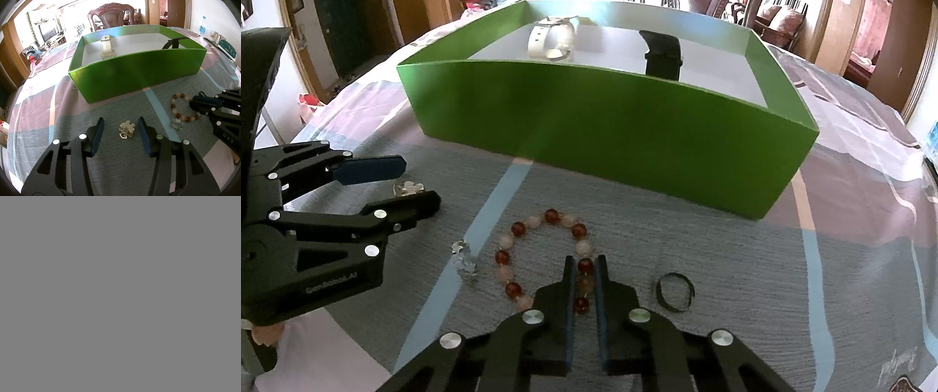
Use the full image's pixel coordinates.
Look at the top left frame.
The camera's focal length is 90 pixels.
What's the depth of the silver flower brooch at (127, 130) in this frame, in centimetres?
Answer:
I'd estimate 11.6 centimetres.
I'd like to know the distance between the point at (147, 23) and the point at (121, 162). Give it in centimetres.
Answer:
approx 237.5 centimetres
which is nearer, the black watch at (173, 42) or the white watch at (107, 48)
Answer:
Closer: the black watch
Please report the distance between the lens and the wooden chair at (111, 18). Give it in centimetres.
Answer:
Estimated at 65.3 centimetres.
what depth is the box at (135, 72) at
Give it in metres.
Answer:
It's 0.129 metres away.
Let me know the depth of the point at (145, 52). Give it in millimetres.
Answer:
It's 105 millimetres away.
